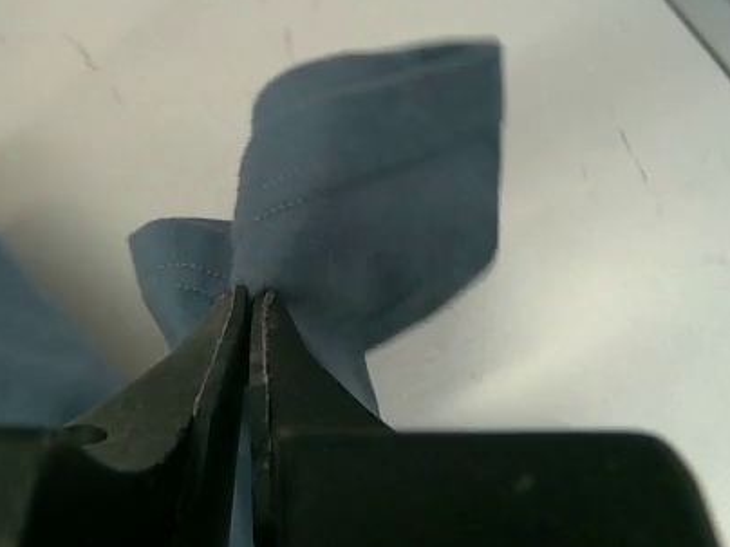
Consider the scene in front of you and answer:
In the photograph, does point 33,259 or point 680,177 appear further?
point 33,259

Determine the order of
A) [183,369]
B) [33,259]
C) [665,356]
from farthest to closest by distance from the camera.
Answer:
1. [33,259]
2. [665,356]
3. [183,369]

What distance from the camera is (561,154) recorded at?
0.344 m

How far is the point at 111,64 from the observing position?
0.399m

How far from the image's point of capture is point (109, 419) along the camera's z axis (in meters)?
0.081

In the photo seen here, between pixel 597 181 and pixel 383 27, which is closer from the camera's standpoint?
pixel 597 181

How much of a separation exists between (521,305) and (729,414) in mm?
92

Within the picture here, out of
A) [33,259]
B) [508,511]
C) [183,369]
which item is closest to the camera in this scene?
[508,511]

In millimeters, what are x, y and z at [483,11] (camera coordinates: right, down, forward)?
(60, -135, 364)

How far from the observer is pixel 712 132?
33.4 centimetres

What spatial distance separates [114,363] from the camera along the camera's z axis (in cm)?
36.4

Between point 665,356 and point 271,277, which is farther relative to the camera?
point 665,356

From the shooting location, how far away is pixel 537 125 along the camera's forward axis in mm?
348

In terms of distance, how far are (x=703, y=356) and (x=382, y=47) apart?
20.9cm

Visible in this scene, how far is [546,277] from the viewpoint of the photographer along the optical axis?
1.098 ft

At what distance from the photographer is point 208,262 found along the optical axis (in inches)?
6.94

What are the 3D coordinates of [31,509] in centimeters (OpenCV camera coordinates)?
(-1.5, 1.1, 3.1)

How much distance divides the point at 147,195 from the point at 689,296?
0.884 ft

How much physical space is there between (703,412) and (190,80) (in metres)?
0.299

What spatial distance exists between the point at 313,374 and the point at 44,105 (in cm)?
37.1

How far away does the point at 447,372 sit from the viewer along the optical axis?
33.4 centimetres

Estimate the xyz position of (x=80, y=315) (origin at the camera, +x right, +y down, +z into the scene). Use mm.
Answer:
(-155, 23, 372)

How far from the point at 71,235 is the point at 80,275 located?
0.081 ft
